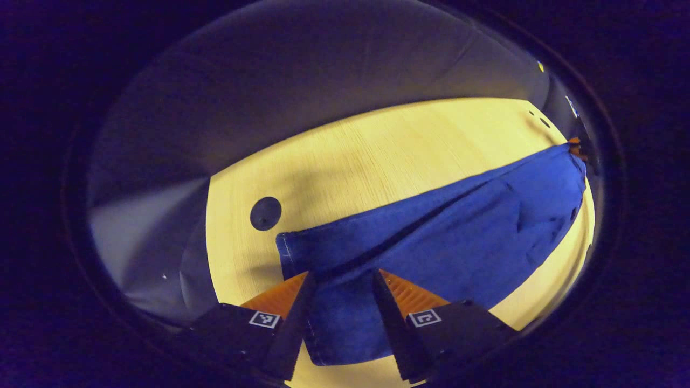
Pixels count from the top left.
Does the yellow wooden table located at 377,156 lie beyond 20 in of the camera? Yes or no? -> No
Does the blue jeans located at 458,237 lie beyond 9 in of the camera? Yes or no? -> No
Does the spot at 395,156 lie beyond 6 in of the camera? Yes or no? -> Yes
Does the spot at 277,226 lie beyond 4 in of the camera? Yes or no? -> Yes
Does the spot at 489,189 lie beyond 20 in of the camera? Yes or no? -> No
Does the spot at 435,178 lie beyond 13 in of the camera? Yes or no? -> No
